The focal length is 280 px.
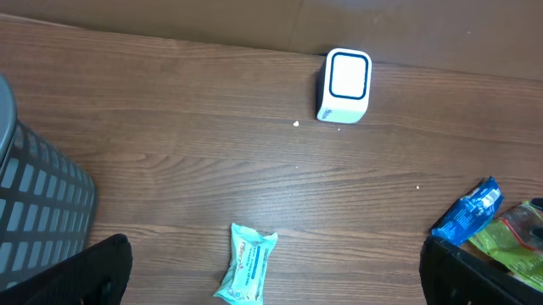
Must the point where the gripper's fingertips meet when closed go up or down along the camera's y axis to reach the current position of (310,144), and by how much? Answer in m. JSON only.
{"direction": "up", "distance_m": 0.051}

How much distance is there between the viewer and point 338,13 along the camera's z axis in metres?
0.504

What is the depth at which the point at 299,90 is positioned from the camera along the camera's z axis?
57.8cm

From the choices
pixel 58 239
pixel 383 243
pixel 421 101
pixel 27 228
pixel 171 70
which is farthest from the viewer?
pixel 421 101

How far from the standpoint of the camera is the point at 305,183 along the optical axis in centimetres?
52.1

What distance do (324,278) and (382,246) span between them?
0.409ft

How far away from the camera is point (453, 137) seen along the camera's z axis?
60.1 cm

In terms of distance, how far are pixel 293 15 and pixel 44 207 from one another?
1.569 feet

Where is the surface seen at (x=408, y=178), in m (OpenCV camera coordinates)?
(0.275, 0.051, 0.556)

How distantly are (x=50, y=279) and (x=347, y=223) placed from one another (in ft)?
1.629

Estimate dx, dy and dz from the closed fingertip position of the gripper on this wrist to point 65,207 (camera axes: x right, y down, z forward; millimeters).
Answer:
(-254, 34, 241)

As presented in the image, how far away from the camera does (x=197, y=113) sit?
530mm

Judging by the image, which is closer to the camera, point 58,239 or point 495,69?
point 58,239

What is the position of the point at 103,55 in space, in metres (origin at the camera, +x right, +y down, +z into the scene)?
(-0.331, -0.192, 0.536)

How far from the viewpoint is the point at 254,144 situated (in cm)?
52.9

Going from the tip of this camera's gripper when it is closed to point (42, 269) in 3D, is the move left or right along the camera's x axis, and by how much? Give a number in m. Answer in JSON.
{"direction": "left", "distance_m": 0.252}

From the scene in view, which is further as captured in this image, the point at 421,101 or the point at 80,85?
the point at 421,101

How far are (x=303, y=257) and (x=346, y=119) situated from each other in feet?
0.904

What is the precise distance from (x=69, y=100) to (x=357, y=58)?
1.764 feet

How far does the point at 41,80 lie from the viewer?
1.653 ft

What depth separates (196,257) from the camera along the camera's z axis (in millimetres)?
456

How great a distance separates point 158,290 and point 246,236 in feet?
0.527

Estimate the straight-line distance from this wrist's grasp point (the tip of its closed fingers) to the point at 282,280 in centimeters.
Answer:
41.3

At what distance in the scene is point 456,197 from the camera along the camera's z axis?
559 millimetres

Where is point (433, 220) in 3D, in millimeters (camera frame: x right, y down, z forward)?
(315, 132, 537)

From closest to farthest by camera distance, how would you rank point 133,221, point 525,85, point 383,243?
point 133,221 < point 383,243 < point 525,85

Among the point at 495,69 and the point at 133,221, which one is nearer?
the point at 133,221
